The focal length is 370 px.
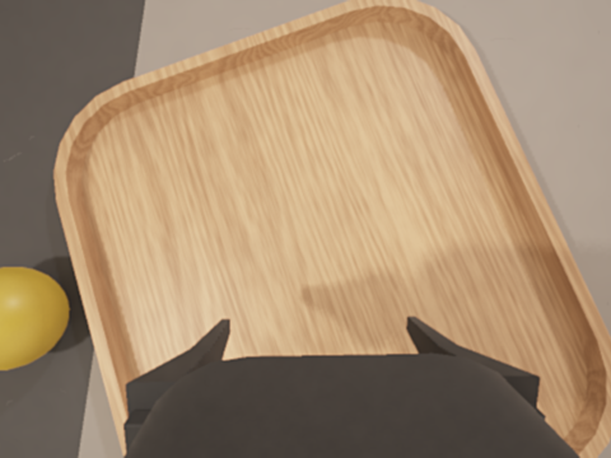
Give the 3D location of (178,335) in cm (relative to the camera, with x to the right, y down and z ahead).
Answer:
(-7.8, 6.6, 22.7)

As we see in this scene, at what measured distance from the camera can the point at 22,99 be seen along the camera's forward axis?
0.849 feet

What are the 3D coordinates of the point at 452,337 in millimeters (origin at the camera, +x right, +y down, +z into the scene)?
(88, 65, 219)

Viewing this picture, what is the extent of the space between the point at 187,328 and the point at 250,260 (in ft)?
0.186

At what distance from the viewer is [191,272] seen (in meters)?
0.232

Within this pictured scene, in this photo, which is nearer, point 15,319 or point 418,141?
point 15,319

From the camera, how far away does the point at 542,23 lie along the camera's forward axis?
247 mm

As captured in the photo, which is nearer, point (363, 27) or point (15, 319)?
point (15, 319)

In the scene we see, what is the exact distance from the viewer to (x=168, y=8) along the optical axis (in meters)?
0.262

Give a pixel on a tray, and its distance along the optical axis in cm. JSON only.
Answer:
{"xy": [327, 211], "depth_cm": 23.3}

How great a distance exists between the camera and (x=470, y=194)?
0.230 meters

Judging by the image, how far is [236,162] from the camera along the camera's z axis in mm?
241

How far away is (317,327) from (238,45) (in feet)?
0.606

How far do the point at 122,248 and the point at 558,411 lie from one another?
0.279m

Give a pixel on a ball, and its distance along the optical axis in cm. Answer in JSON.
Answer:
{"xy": [3, 318], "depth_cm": 18.6}

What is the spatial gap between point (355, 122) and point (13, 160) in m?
0.234

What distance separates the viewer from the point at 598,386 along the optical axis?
0.665 ft

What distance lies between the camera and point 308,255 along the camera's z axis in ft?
0.754
